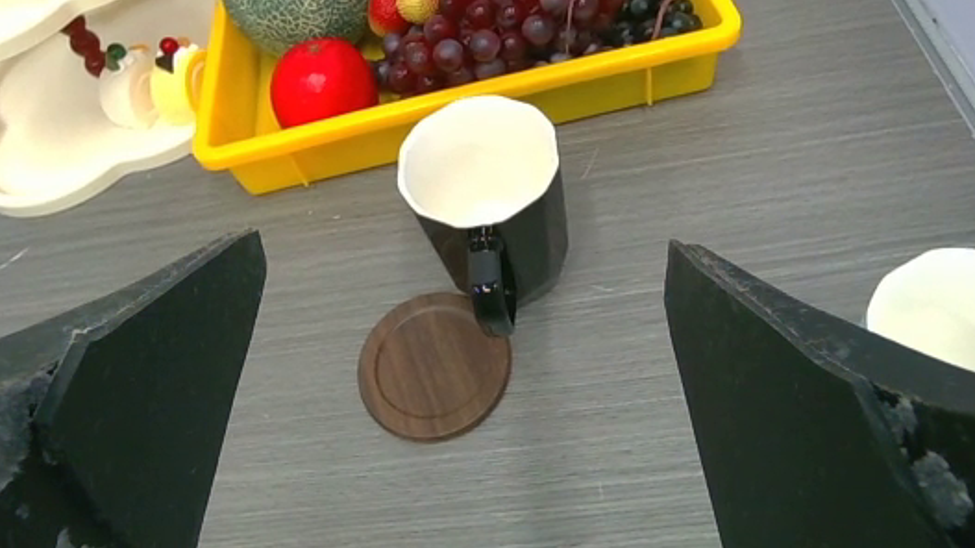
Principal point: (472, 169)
### How is the black mug positioned relative to the gripper's fingertips? Answer with x, y, z in inches, where the camera axes are x forward, y right, z down.
(8.8, 0.3, -0.4)

